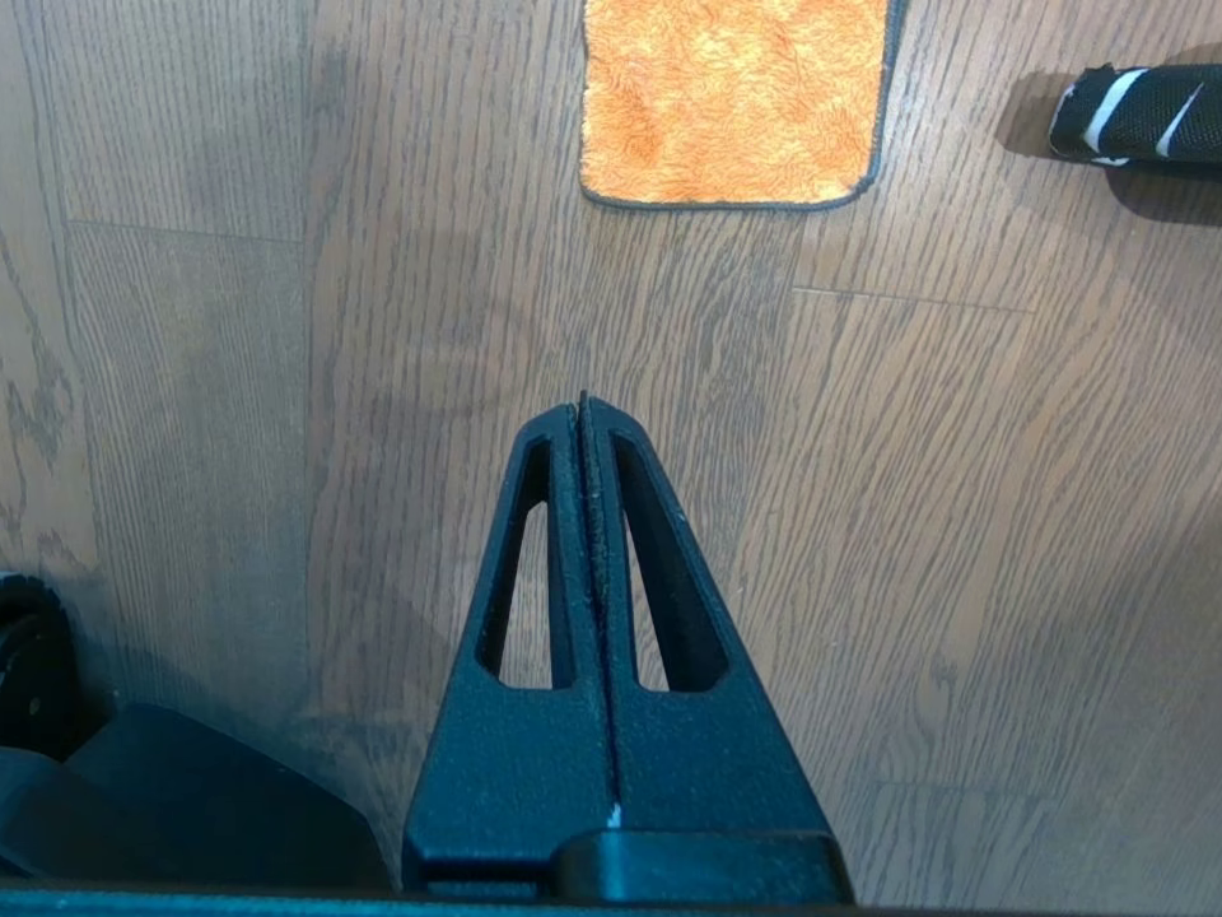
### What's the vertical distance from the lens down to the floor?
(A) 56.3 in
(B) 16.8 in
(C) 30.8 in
(B) 16.8 in

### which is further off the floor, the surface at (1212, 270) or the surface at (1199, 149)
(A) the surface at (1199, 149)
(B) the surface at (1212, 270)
(A) the surface at (1199, 149)

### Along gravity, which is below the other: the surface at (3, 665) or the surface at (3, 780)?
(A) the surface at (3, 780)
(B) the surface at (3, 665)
(B) the surface at (3, 665)

